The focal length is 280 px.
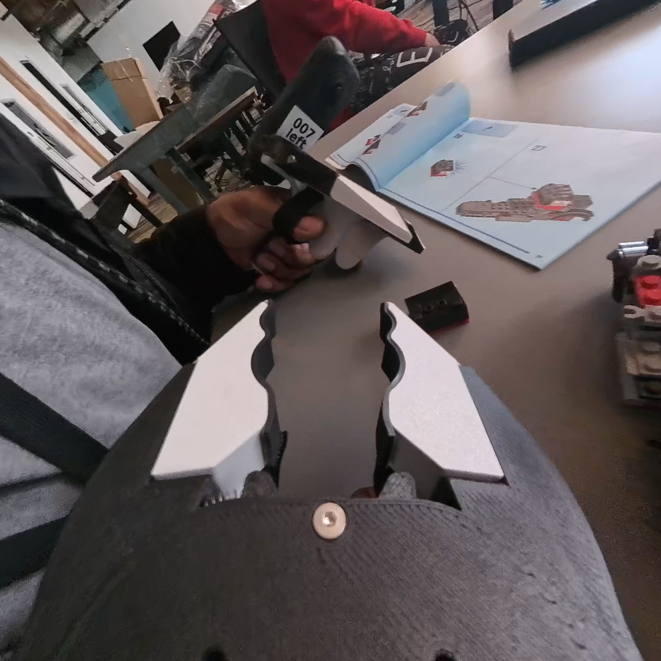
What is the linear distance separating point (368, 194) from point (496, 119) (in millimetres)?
204

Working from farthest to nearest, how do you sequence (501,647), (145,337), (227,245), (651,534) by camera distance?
(227,245), (145,337), (651,534), (501,647)

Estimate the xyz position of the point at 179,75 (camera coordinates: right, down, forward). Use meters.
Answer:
(-0.691, -1.162, 1.266)

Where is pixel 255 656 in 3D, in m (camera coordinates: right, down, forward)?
(-0.010, 0.044, 0.037)

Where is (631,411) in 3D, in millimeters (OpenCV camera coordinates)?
(128, 35, 119)

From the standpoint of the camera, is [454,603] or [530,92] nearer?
[454,603]

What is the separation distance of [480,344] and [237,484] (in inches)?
5.90

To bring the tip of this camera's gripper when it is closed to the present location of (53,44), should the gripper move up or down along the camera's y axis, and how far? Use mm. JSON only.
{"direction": "up", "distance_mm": 4515}

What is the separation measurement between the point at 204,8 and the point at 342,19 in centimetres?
558.2

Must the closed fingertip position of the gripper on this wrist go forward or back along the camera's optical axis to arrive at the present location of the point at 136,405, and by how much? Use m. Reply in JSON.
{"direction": "forward", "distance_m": 0.035}

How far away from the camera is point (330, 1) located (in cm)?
90.8

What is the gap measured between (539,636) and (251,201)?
26.7 centimetres

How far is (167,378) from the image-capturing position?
229 millimetres

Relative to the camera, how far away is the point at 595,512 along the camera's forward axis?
0.11m

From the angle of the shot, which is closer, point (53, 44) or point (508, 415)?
point (508, 415)

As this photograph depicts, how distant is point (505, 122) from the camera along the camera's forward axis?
268 mm

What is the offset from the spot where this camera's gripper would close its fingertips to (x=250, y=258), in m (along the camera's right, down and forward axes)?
(-0.077, -0.055, 0.117)

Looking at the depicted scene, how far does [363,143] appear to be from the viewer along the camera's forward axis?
1.302ft

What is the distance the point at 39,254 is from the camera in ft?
0.53

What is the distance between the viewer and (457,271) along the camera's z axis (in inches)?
7.89

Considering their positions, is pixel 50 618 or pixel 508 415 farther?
pixel 508 415

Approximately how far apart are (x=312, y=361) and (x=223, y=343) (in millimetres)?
120

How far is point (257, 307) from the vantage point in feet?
0.41

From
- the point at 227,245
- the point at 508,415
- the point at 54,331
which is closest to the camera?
the point at 508,415

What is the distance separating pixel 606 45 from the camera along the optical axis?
262 mm

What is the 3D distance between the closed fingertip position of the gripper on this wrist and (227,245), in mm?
161

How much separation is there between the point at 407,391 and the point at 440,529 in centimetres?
3.8
